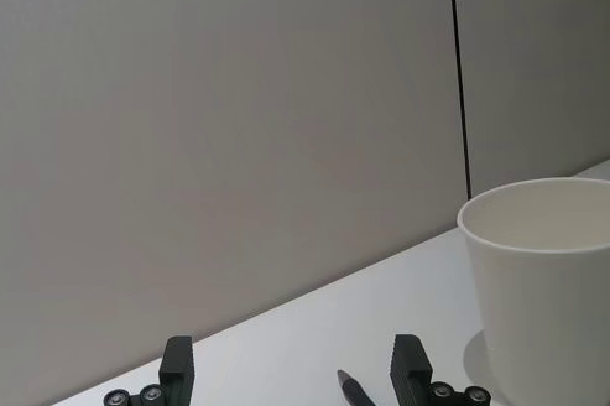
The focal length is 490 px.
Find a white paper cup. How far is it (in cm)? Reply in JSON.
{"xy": [575, 334], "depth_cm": 23.5}
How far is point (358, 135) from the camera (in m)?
0.423
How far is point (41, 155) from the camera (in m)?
0.332
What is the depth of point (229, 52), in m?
0.358
